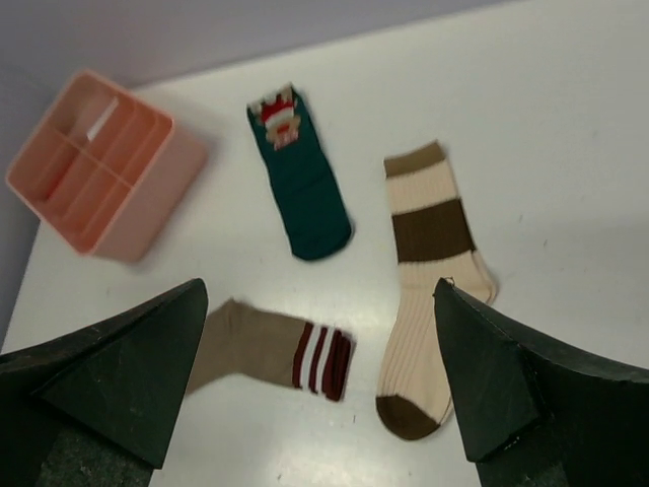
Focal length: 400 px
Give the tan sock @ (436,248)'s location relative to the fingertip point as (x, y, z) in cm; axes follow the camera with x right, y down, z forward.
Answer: 12.1, -1.1, 29.6
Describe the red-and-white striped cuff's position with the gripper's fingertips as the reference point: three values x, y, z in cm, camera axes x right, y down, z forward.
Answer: -0.6, 11.1, 30.8
